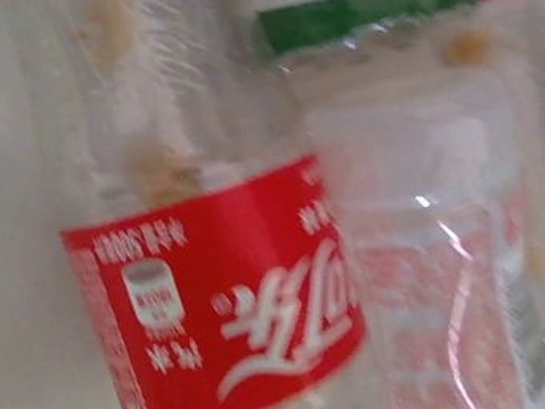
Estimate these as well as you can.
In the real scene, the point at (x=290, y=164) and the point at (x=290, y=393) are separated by 1.9in, point to point.
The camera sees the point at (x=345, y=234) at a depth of 6.1in.
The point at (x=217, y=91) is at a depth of 5.1in.
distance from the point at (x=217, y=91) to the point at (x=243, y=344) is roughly 2.0in
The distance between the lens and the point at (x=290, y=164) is 5.2in.
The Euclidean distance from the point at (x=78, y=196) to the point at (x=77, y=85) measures 0.9in.
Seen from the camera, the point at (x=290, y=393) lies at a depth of 5.1in.
